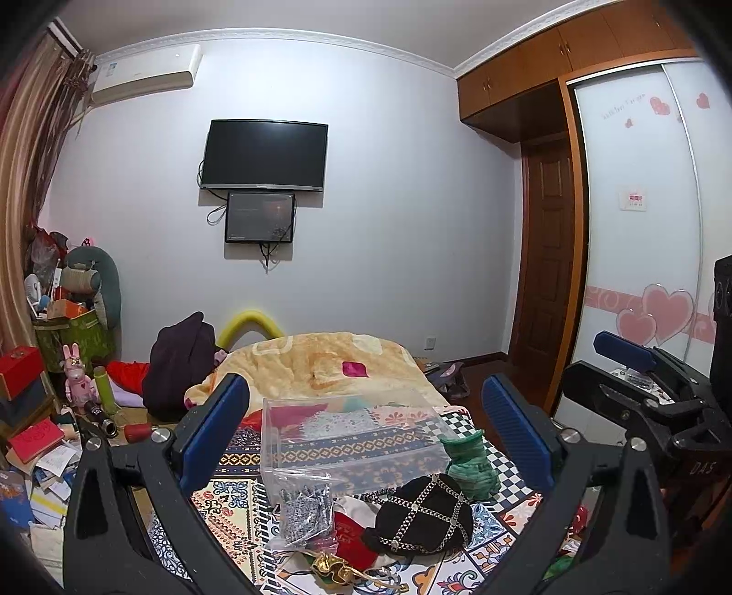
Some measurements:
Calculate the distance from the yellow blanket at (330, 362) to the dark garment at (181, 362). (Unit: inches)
Approx. 20.4 in

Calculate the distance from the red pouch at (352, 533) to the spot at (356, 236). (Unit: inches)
Approx. 65.6 in

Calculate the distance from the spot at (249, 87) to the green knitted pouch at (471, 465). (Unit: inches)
Approx. 81.0 in

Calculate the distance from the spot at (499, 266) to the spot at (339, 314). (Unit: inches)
Approx. 57.0 in

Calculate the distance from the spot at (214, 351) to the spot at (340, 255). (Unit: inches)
Approx. 40.0 in

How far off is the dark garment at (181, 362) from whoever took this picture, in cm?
Approx. 77.2 cm

